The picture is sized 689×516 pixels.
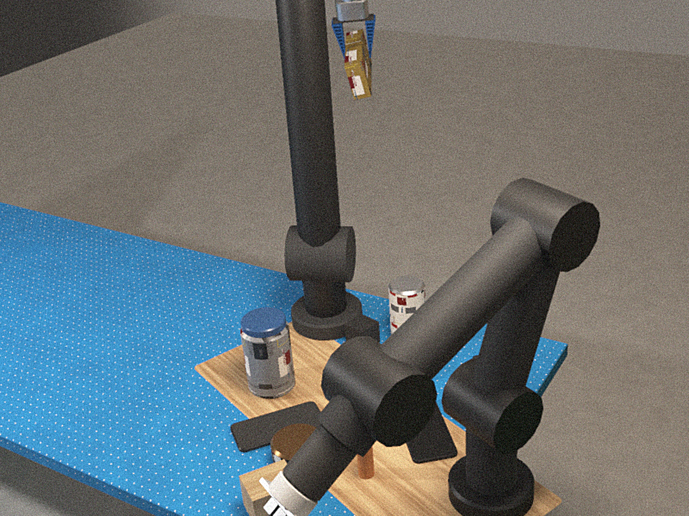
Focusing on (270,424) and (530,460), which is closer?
(270,424)

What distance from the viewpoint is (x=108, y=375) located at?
163.0 centimetres

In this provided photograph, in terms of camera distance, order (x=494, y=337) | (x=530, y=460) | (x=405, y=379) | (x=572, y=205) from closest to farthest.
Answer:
1. (x=405, y=379)
2. (x=572, y=205)
3. (x=494, y=337)
4. (x=530, y=460)

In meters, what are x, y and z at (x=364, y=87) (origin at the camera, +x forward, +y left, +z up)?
(1.941, -0.044, 0.374)

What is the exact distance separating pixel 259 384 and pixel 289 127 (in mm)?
445

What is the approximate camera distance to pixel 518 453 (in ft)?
7.88

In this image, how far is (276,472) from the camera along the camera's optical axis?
1290 mm

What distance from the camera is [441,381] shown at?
1.54 meters

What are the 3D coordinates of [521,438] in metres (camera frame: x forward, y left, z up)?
(1.196, -0.238, -0.243)

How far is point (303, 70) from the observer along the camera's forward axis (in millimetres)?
1466

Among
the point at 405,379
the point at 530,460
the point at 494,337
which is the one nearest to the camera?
the point at 405,379

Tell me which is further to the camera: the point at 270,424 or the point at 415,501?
the point at 270,424

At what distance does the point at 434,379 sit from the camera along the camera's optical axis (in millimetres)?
1548

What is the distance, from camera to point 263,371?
149.8 cm

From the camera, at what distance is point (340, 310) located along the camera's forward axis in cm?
168.7

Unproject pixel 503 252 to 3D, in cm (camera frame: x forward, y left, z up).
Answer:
(108.2, -19.4, 0.7)

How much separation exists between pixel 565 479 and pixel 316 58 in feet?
4.54

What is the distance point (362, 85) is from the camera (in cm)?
193.8

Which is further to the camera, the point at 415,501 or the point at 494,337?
the point at 415,501

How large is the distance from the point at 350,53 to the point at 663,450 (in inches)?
53.07

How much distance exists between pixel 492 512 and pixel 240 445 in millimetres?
421

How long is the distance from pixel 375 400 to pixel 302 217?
66.6 cm

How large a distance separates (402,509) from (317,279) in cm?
50.1
